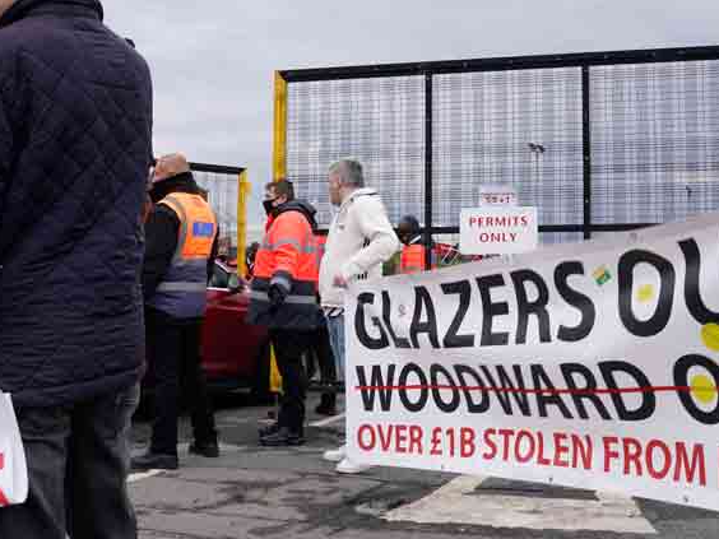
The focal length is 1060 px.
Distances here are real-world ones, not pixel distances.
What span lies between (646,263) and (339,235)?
2.82 m

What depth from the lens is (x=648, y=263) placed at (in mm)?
4032

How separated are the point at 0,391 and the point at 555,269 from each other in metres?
2.70

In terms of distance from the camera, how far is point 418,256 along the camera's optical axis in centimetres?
952

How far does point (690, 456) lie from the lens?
385cm

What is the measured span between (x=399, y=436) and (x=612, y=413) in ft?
3.84

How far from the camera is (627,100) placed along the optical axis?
879 cm

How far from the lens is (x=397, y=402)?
197 inches

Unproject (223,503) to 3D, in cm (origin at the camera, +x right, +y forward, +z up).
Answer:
(-66, 522, -114)

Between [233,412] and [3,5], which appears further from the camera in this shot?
[233,412]

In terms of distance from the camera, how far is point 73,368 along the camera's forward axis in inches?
89.0

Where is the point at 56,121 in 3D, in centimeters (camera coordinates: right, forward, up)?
(-64, 226, 31)

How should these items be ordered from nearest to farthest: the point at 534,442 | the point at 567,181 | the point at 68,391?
the point at 68,391
the point at 534,442
the point at 567,181

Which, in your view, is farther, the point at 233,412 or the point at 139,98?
the point at 233,412

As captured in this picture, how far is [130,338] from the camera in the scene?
2432mm

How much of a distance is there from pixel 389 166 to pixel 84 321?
7.26 meters

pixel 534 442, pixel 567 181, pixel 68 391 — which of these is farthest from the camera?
pixel 567 181

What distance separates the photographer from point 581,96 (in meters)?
8.87

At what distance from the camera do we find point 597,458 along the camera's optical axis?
420 centimetres

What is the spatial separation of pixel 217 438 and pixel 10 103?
5353 mm

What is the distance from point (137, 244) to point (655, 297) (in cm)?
223

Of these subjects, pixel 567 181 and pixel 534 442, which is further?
pixel 567 181

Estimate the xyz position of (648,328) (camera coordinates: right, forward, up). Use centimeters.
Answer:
(108, 400, -22)
